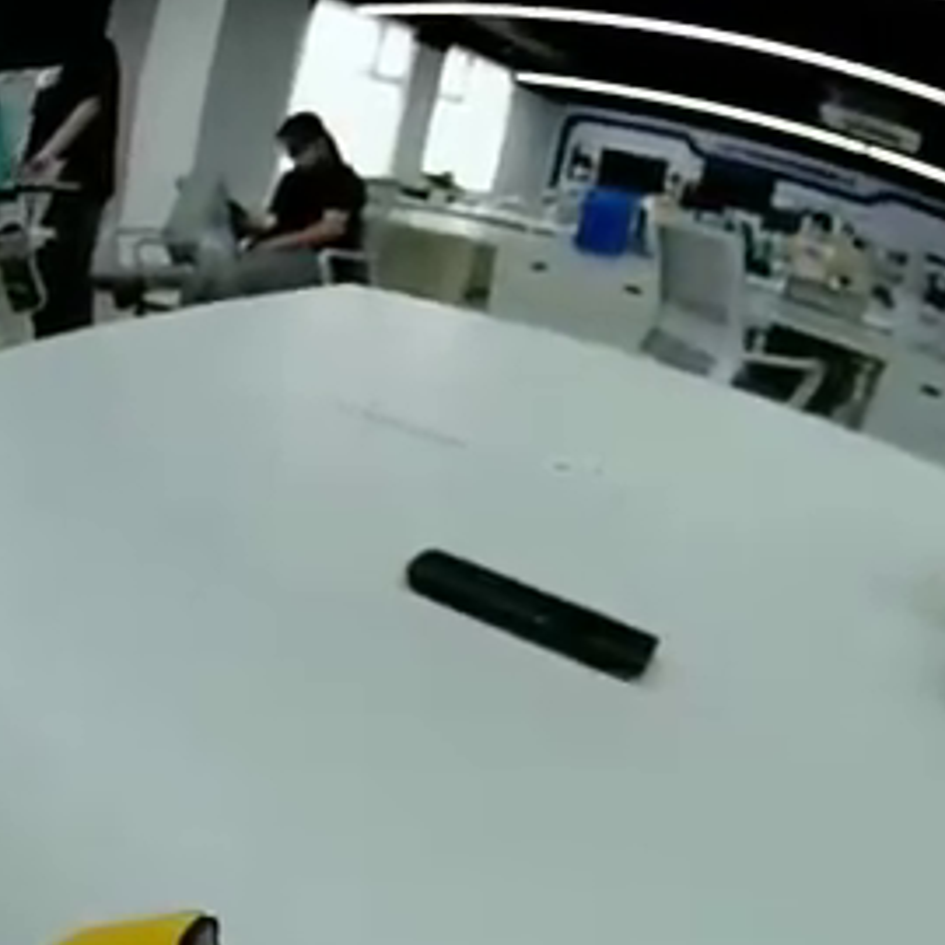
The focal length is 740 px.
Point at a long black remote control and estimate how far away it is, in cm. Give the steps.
Pixel: (463, 586)
Endpoints: (410, 564), (650, 663)
Apparent size = sqrt((650 - 410)**2 + (663 - 564)**2) = 260 px
True size ~ 15.0 cm
Depth = focal length * true size / apparent size = 740 * 15.0 / 260 = 42.7 cm
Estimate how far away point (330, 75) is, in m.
3.814
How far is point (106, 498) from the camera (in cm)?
42.5
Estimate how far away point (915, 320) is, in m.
3.060
